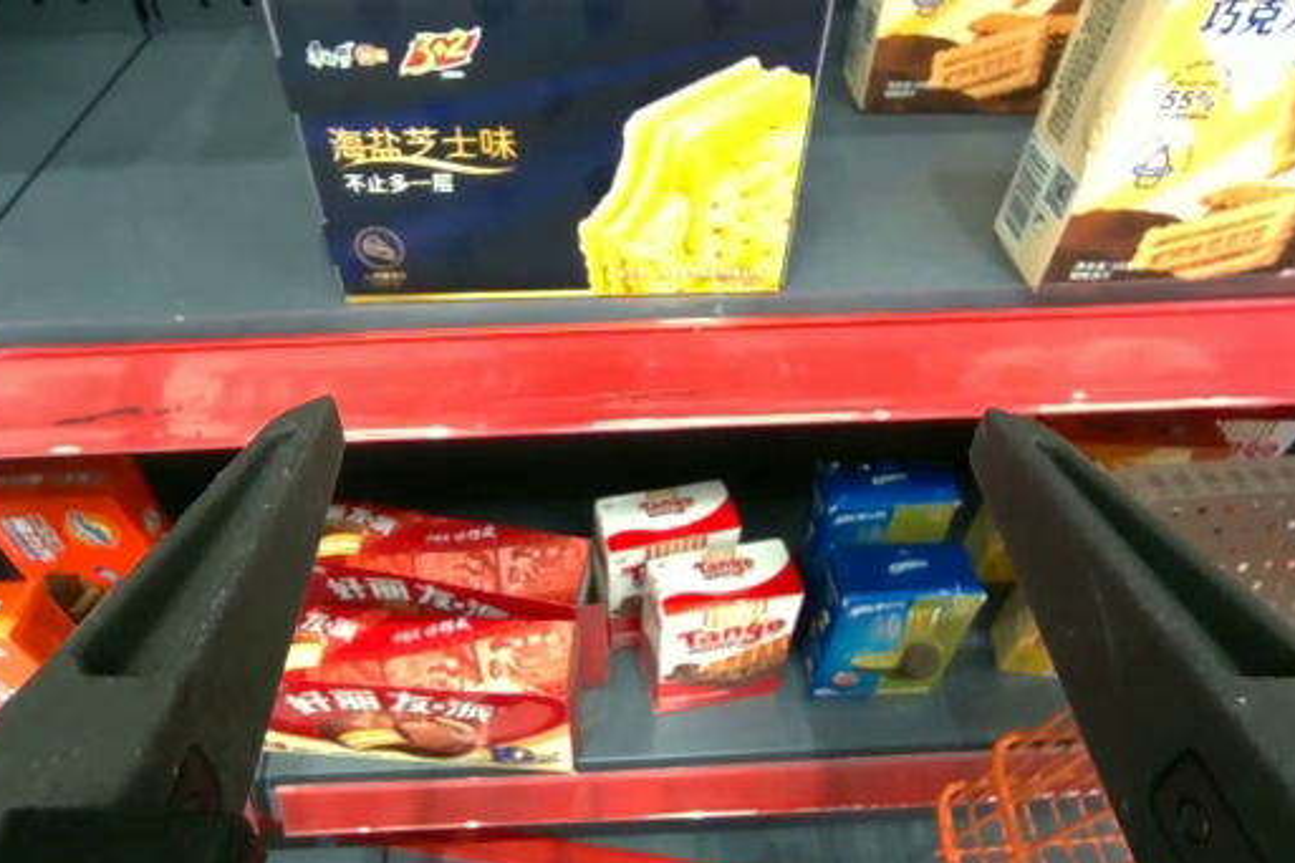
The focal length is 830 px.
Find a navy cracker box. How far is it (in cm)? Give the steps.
Location: (554, 140)
Edges: (309, 151), (804, 151)
Span in pixels = 804 - 309 = 495 px
Physical span: about 16.5 cm
Distance = focal length * physical span / span in pixels = 830 * 16.5 / 495 = 27.7 cm
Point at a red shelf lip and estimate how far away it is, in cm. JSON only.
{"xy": [773, 369], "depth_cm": 33.3}
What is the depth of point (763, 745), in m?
0.567
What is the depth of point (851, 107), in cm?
43.9
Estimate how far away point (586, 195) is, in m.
0.284
